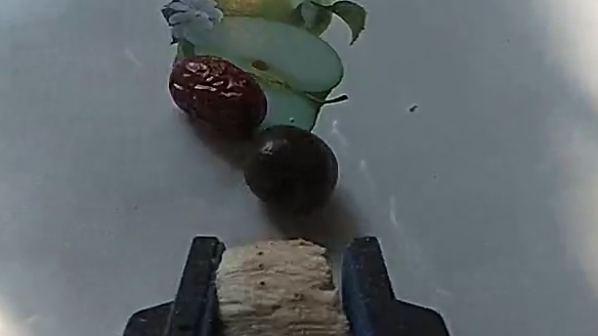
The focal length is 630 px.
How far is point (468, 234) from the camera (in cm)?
18.9
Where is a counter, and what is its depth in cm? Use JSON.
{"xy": [3, 120], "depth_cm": 18.7}
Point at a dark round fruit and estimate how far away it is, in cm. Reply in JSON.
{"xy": [290, 169], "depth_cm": 17.4}
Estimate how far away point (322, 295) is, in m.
0.107
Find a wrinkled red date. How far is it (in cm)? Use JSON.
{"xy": [218, 94], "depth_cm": 18.7}
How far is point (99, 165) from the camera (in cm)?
18.4
